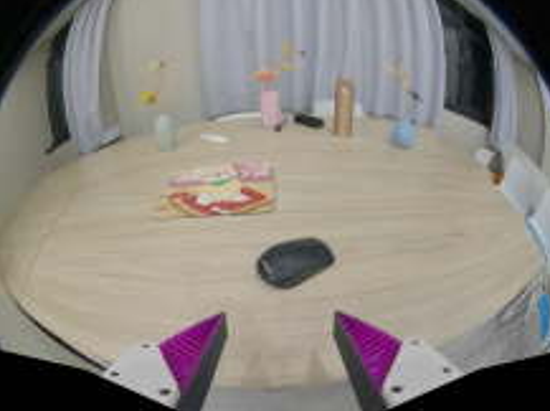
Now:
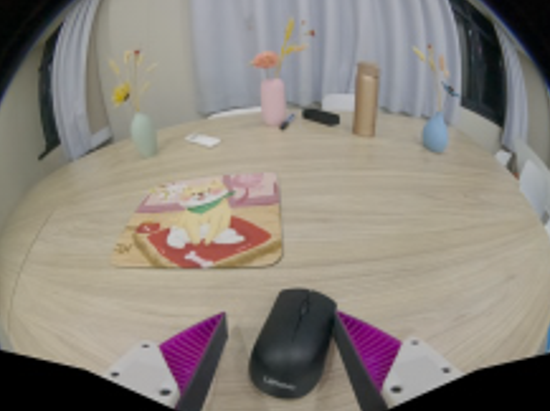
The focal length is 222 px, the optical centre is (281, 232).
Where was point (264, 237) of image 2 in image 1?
[263, 197]
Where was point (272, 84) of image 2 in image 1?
[270, 95]
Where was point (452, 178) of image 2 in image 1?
[412, 166]
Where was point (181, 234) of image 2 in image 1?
[206, 197]
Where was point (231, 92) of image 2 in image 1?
[233, 98]
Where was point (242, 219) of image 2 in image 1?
[248, 188]
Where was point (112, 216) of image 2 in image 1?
[146, 190]
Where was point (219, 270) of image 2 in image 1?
[234, 216]
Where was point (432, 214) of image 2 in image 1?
[385, 188]
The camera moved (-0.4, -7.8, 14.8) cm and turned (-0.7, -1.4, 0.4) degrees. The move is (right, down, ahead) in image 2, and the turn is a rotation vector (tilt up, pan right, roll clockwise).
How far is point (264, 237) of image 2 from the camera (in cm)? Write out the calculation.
In image 1: (263, 197)
Lens distortion: small
With the camera's turn undone = (263, 197) rotated by (0.7, 1.4, -0.4) degrees = (268, 194)
Parallax in y = 194 − 237 = -43 px
Pixels from centre = 194 − 232 = -38 px
Depth = (focal length × move down − pixels from centre × move ahead) / parallax = (222 × (-7.8) − (-38) × 14.8) / (-43) = (-1731.6 − (-562.4)) / (-43) = -1169.2 / (-43) = 27.2 cm
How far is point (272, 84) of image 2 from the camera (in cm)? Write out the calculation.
In image 1: (270, 95)
Lens distortion: too large to triangulate
Estimated depth ≈ 50.6 cm
